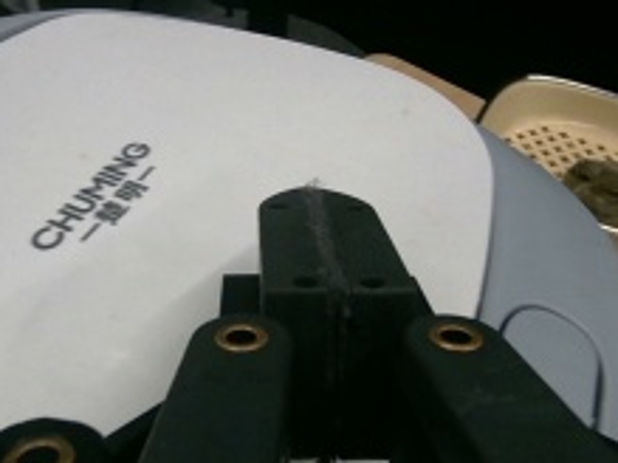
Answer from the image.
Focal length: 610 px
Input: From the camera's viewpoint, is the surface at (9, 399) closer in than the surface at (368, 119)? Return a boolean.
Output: true
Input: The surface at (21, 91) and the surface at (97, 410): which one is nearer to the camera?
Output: The surface at (97, 410) sits closer.
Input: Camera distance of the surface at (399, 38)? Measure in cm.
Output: About 137.2 centimeters from the camera.
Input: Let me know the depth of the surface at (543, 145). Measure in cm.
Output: The depth is 42.5 centimeters.
